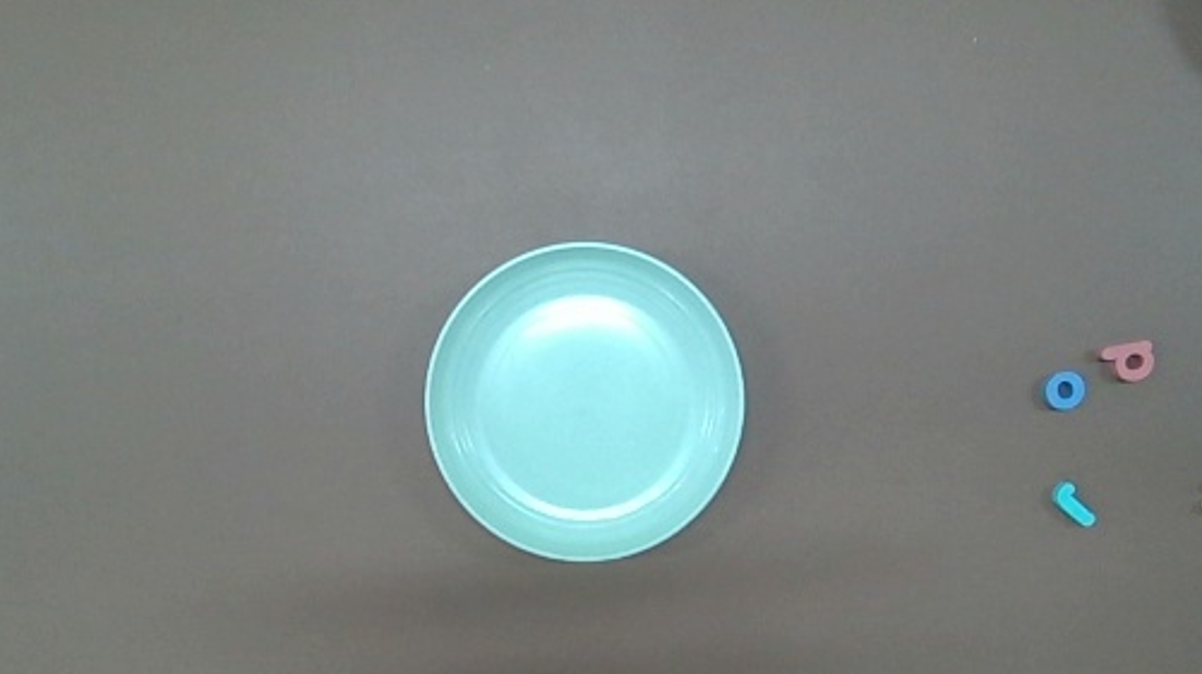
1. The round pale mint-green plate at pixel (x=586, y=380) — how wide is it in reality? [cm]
I'd put it at 19.6 centimeters.
